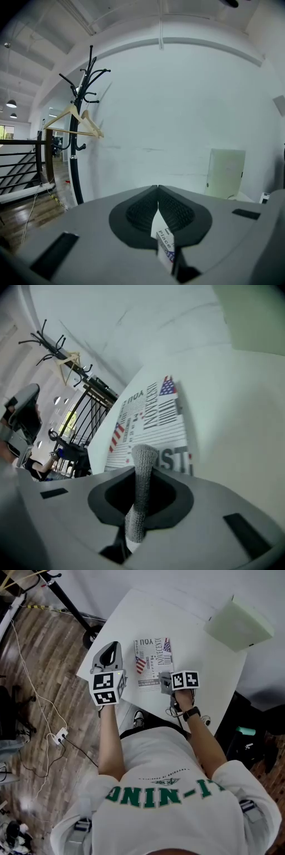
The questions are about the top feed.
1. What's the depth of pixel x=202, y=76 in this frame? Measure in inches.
about 17.5 in
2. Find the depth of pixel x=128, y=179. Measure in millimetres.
about 589 mm
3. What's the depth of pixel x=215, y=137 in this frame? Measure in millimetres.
about 415 mm
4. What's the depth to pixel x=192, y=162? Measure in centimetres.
about 45.5 cm
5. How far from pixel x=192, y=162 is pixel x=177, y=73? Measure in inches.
about 26.5 in
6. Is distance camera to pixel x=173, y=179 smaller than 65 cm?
yes
